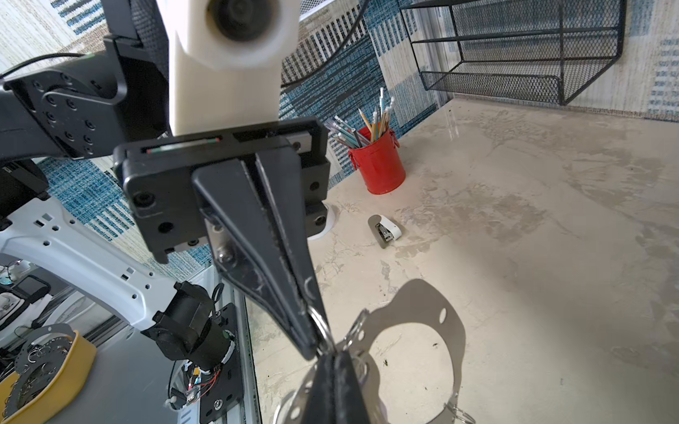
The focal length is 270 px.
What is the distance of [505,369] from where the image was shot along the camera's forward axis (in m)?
0.293

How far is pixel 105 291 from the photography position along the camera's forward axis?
13.99 inches

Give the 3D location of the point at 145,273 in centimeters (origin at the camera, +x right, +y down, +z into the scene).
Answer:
(-27.7, 8.2, 38.6)

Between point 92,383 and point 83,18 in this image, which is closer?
point 83,18

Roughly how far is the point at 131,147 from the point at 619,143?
1.974 feet

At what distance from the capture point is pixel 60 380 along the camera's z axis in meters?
0.561

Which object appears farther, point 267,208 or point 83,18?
point 83,18

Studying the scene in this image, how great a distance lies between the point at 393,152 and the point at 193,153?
0.486m

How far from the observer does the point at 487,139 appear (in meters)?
0.572

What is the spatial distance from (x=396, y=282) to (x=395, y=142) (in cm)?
27.8

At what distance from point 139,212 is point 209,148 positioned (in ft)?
0.129

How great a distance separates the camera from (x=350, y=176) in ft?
2.348

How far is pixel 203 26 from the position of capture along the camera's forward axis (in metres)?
0.087

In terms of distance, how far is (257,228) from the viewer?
11.3cm

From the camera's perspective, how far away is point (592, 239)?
1.128ft

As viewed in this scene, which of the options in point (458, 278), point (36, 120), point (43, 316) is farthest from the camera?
point (43, 316)

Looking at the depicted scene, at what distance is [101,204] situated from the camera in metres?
0.606

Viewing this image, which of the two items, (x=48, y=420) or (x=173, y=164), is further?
(x=48, y=420)

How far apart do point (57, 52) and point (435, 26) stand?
2.615 ft

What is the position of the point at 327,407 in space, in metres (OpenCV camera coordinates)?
(-0.003, 0.046, 0.069)

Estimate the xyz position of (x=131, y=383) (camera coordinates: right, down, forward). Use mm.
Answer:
(-414, 318, 539)

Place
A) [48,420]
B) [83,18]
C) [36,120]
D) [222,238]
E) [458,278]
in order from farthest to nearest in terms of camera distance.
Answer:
[48,420] → [83,18] → [458,278] → [36,120] → [222,238]

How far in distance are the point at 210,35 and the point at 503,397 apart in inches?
14.19
